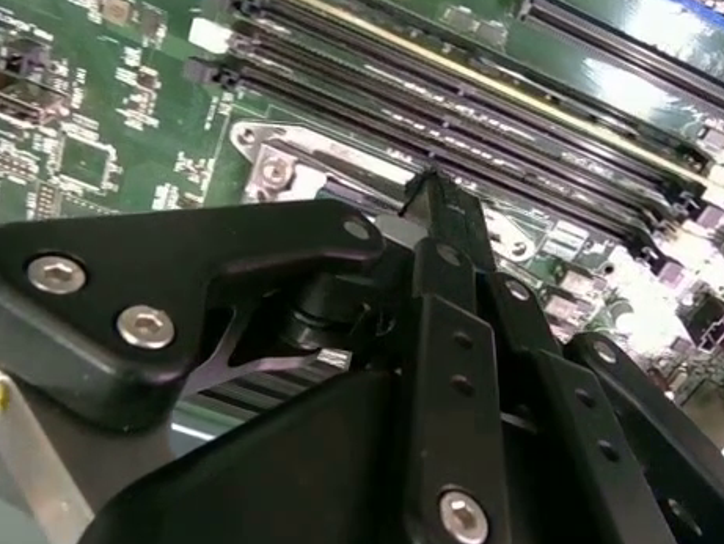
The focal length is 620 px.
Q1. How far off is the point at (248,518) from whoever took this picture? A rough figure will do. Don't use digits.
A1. six centimetres

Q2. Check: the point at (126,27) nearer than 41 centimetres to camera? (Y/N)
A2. Y

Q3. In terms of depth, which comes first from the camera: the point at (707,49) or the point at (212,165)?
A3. the point at (707,49)

